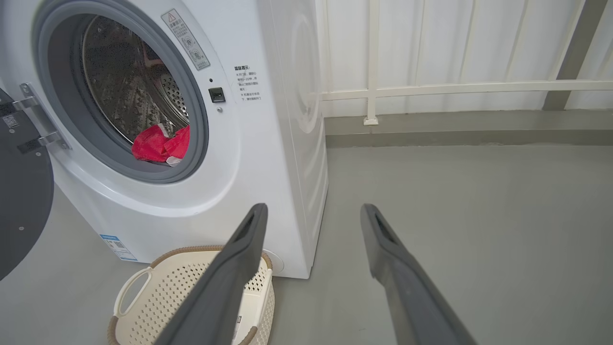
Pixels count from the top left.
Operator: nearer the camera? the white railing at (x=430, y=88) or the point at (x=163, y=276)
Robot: the point at (x=163, y=276)
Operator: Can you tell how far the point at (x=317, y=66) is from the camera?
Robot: approximately 25 inches
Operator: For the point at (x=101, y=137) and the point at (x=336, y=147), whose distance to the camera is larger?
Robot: the point at (x=336, y=147)
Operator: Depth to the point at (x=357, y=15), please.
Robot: approximately 39 inches
